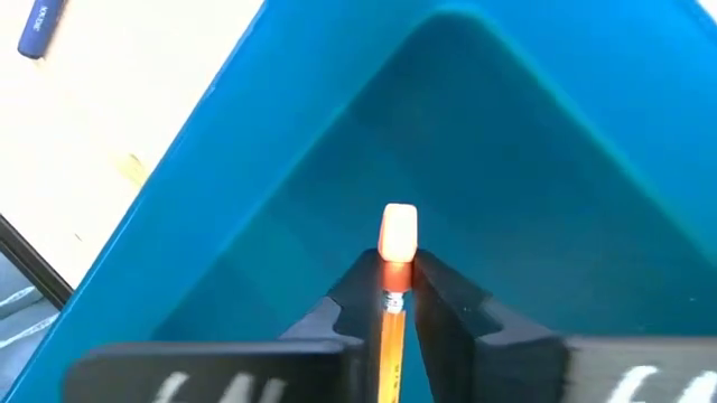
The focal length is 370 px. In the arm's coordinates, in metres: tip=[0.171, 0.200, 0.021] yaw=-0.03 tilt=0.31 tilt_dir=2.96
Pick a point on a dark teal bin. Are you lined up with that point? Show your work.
Dark teal bin: at (513, 113)
Going straight down, the gripper lands at: (417, 230)
Error right in the image ≈ 0.029 m
Error up in the image ≈ 0.043 m
Image right, in the arm's axes = (cos(yaw), sin(yaw)) = (cos(-0.03), sin(-0.03)) = (1.000, -0.030)
Image up, in the arm's axes = (-sin(yaw), cos(yaw)) = (0.030, 1.000)
Move = error right × image right + error up × image up = 0.029 × (1.000, -0.030) + 0.043 × (0.030, 1.000) = (0.030, 0.042) m
Target = tip + move = (0.171, 0.200) + (0.030, 0.042) = (0.201, 0.242) m
Distance to move = √(0.030² + 0.042²) = 0.052 m
Lined up (within 0.02 m)? 0.052 ≥ 0.02, so no
